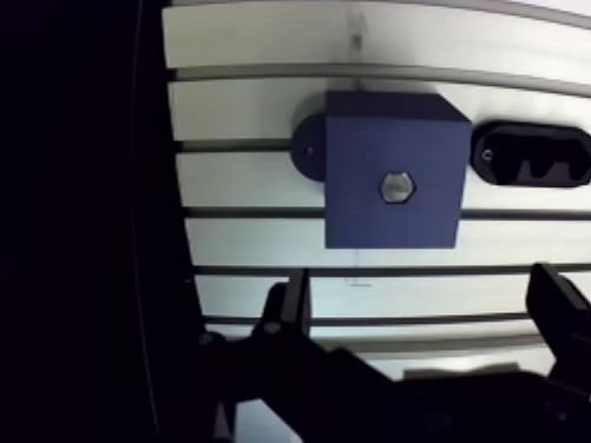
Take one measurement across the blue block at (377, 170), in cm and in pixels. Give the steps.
Actual size ~ 7.3 cm
Edges: (327, 170), (465, 172)
Size in the image = sqrt((465 - 327)**2 + (172 - 170)**2) = 138 px
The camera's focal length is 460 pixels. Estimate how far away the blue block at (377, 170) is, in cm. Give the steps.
Distance from the camera = focal length * actual size / size in the image = 460 * 7.3 / 138 = 24.3 cm
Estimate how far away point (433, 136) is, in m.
0.224
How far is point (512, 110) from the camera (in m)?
0.288
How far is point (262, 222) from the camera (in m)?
0.322
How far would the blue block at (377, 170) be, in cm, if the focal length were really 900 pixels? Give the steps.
Distance from the camera = focal length * actual size / size in the image = 900 * 7.3 / 138 = 47.6 cm
